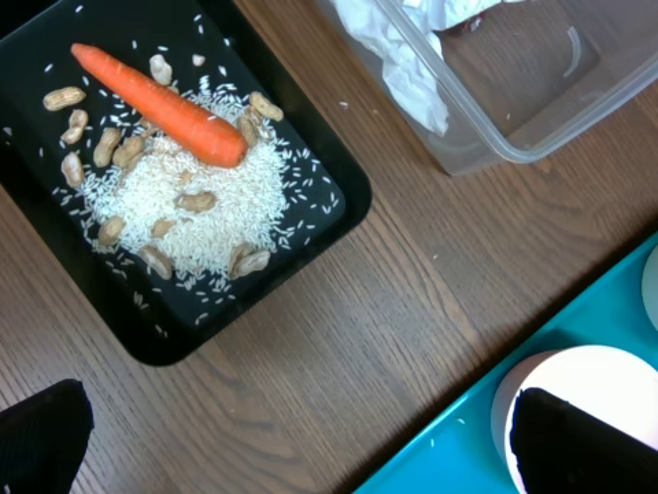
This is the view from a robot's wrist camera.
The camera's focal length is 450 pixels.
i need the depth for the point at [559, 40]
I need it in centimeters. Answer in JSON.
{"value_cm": 35.6}
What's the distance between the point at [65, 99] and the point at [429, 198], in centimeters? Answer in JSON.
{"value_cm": 26.8}
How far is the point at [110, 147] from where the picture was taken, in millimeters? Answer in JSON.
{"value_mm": 298}
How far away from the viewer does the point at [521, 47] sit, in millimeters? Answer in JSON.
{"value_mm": 352}
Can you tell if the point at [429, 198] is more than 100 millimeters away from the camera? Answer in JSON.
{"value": true}
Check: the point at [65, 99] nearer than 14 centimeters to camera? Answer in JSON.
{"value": false}
